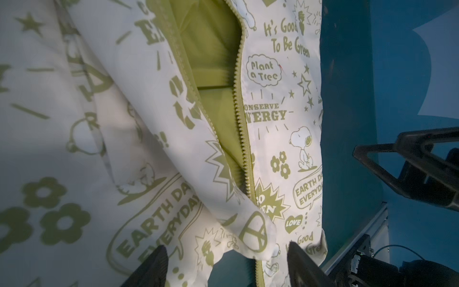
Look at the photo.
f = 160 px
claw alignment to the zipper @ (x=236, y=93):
Right by 0.012 m and up by 0.072 m
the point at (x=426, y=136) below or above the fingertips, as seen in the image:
Above
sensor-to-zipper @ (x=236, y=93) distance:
0.148 m
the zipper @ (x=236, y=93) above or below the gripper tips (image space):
Above
